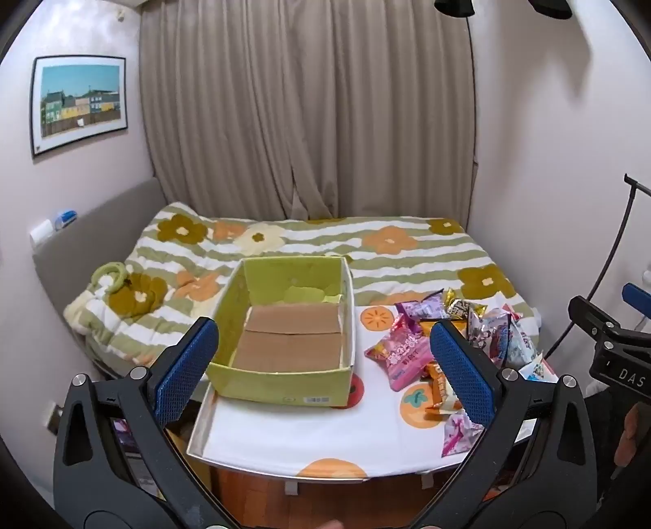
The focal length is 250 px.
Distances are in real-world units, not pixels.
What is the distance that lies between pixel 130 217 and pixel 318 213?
108.0 cm

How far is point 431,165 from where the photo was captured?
4.363ft

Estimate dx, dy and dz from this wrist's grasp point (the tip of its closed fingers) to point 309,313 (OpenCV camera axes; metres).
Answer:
(-0.036, 0.108, 0.434)

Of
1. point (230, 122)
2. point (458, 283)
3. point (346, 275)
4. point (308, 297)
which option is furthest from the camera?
point (230, 122)

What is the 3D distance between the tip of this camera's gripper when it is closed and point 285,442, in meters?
0.33

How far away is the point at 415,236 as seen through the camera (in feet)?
4.10

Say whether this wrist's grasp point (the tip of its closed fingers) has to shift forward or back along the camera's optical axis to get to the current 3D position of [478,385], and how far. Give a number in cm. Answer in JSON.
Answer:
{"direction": "back", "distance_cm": 6.1}

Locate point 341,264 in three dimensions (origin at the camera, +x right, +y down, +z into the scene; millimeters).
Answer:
(38, 31, 562)

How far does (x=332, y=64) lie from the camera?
1.05 metres

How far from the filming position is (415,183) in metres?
1.38

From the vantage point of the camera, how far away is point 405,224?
1357 millimetres

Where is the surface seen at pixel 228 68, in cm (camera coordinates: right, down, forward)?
(-52.6, -99.4, 102.2)

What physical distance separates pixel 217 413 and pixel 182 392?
38.1 cm

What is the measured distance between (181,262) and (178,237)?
0.20 metres

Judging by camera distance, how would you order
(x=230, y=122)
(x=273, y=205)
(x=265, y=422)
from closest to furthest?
(x=265, y=422) < (x=230, y=122) < (x=273, y=205)

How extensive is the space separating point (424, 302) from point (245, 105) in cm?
129.0

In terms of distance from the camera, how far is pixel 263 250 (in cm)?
119.4

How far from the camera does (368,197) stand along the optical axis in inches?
56.46

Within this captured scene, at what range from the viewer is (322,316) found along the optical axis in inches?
21.71

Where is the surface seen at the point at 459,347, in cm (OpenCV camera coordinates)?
(5.7, 4.1, 8.9)

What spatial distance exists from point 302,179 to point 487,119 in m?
1.09

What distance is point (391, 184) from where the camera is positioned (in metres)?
1.41

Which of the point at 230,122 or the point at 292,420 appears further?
the point at 230,122

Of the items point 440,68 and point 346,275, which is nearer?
point 346,275

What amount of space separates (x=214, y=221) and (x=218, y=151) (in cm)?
41.0

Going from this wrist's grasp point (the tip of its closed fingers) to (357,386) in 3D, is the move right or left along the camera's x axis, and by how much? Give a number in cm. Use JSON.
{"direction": "right", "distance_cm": 5.7}

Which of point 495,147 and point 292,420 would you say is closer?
point 292,420
